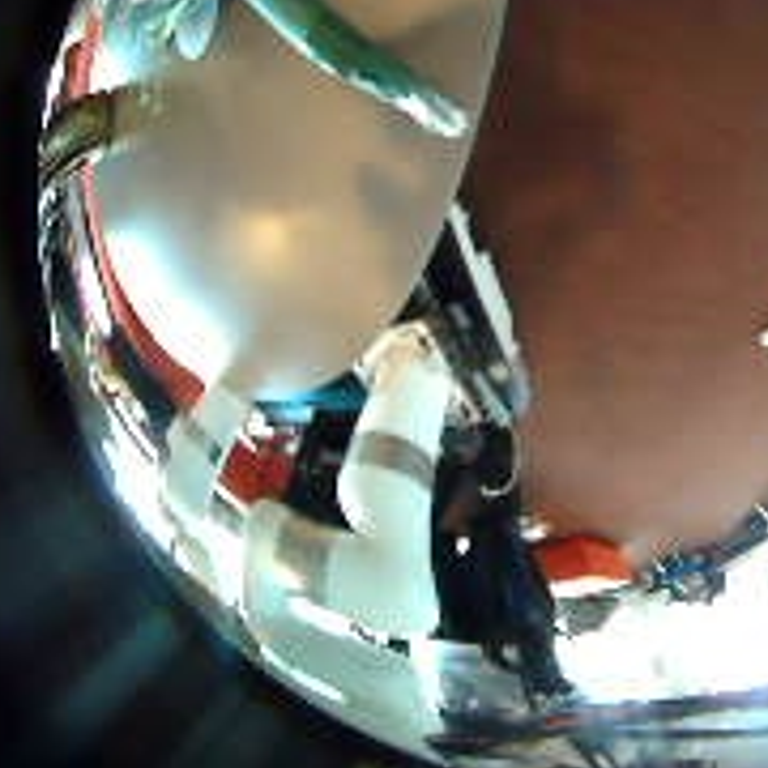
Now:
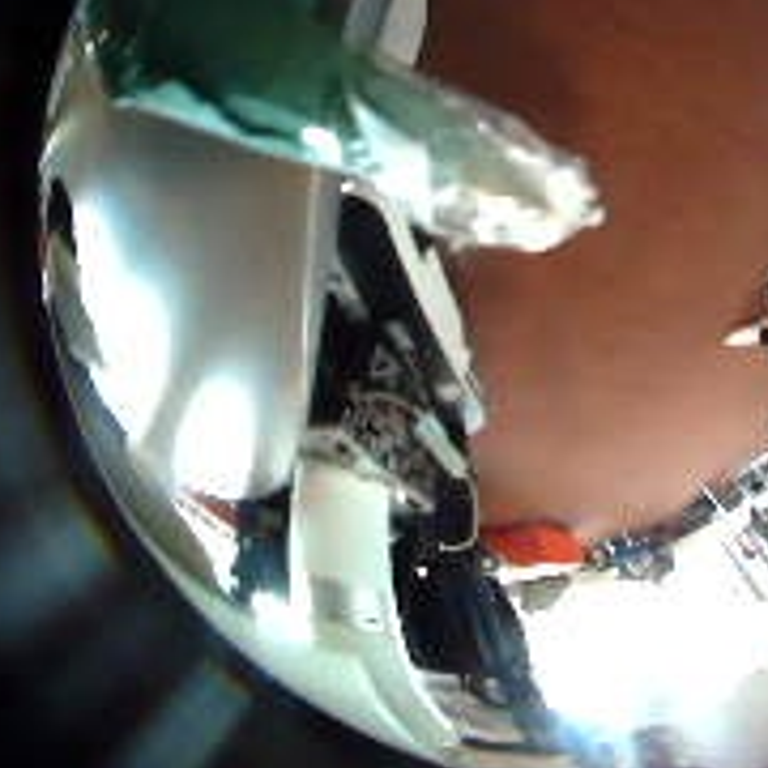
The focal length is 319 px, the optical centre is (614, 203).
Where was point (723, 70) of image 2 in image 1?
[723, 84]
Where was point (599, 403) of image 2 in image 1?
[640, 405]
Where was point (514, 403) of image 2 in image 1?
[557, 405]
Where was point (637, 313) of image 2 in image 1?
[670, 312]
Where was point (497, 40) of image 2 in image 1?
[528, 80]
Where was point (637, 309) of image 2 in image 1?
[669, 308]
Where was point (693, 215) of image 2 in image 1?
[712, 216]
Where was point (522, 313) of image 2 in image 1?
[564, 313]
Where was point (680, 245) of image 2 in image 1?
[703, 245]
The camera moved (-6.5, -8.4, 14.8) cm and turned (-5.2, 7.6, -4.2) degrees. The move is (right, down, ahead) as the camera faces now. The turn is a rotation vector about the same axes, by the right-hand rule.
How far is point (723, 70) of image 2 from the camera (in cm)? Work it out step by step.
Match in image 1: (723, 84)
Lens distortion: too large to triangulate
Depth ≈ 100.1 cm
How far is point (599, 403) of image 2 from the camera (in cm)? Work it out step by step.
Match in image 1: (640, 405)
Lens distortion: too large to triangulate
Depth ≈ 143.1 cm
